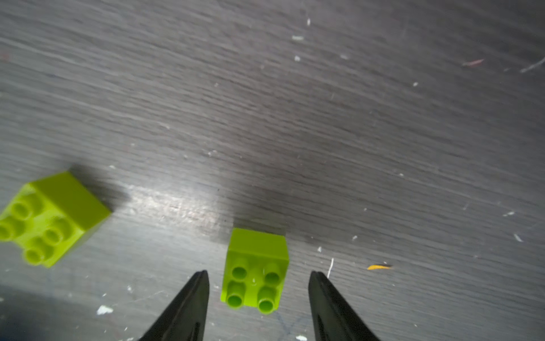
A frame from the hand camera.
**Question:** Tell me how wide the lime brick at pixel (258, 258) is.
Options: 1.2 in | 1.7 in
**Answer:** 1.2 in

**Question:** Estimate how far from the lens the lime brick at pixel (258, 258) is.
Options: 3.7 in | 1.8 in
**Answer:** 3.7 in

